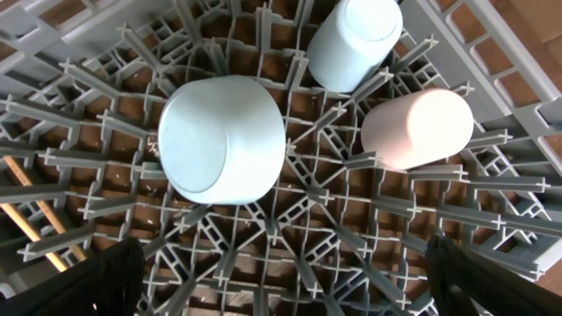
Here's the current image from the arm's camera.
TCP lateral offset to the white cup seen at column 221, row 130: 4 cm left.
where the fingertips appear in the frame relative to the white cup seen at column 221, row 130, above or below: Below.
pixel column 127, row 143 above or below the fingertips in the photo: Above.
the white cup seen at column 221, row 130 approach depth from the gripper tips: 12 cm.
